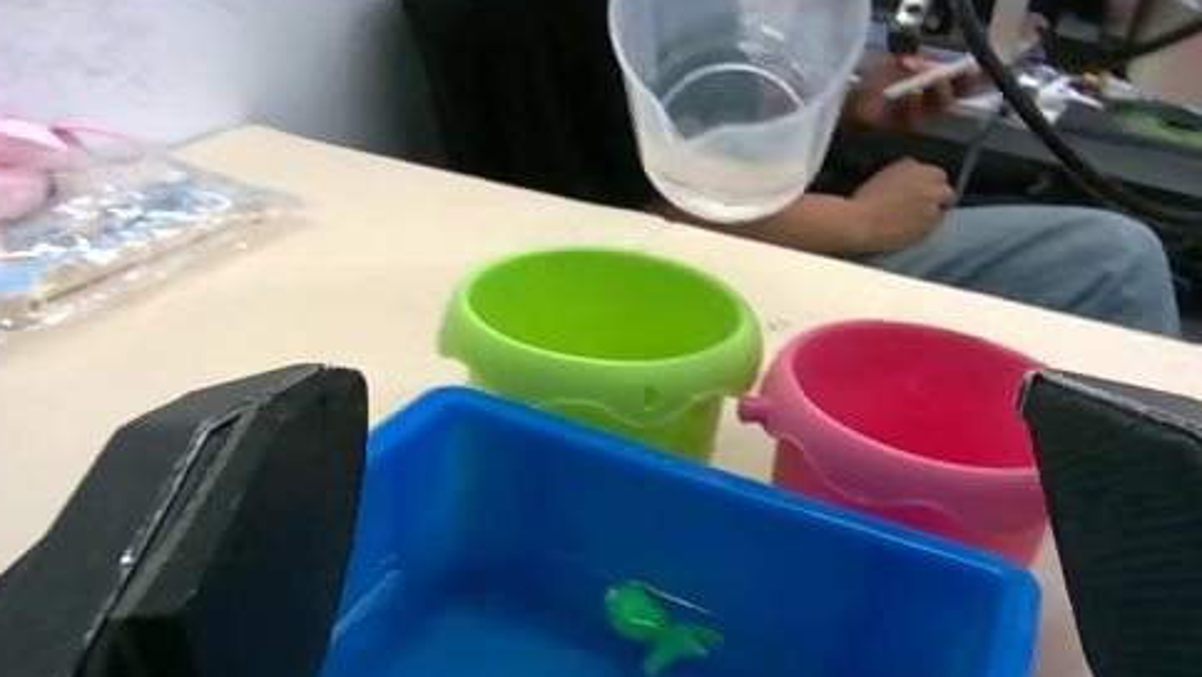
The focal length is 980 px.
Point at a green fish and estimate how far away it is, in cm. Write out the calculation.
Pixel: (635, 611)
Edge pixels: (634, 584), (685, 658)
Apparent size = sqrt((685 - 634)^2 + (658 - 584)^2) = 90 px
Real size ≈ 2.9 cm
Distance from the camera = focal length * real size / apparent size = 980 * 2.9 / 90 = 31.6 cm
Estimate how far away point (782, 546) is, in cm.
29.0
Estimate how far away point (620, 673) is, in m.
0.32
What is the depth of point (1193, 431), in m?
0.07
